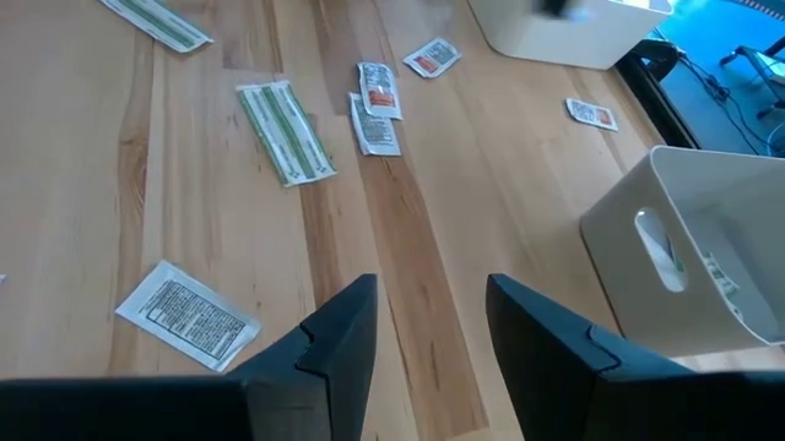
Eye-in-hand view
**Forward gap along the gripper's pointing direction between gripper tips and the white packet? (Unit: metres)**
0.076

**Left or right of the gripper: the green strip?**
left

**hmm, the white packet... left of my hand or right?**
left

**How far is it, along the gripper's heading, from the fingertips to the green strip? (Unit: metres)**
0.190

